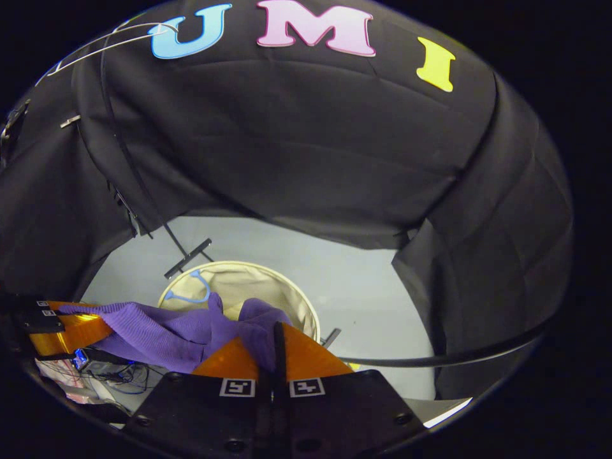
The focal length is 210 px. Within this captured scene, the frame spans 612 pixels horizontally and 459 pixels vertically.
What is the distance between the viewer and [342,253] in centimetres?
96.4

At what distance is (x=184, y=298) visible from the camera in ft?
1.311

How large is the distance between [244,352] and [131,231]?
4.272 feet

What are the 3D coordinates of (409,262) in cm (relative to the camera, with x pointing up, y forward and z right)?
(-18.3, 94.8, 54.1)

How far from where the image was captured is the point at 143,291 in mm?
718

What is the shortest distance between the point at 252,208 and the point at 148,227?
64.9cm

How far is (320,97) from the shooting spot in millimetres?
521

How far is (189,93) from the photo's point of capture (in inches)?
18.40

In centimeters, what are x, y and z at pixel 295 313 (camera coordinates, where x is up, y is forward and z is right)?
(-24.6, 48.8, -2.1)

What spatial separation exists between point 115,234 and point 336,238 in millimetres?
1321

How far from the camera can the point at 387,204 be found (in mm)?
877

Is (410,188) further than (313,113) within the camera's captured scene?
Yes

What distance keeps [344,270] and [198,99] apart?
98.9 centimetres

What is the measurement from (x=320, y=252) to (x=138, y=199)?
102.8cm

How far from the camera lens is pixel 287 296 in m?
0.495

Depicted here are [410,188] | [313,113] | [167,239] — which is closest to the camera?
[313,113]

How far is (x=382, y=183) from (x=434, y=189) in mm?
275

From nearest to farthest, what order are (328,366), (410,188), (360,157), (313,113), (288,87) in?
(328,366)
(288,87)
(313,113)
(360,157)
(410,188)

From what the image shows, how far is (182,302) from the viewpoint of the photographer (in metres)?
0.399

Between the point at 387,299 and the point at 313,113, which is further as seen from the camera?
the point at 387,299

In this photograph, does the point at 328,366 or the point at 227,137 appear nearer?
the point at 328,366

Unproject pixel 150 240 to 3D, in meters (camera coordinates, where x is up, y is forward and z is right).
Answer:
(-0.066, 0.894, -0.854)

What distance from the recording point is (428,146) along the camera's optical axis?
0.626 meters
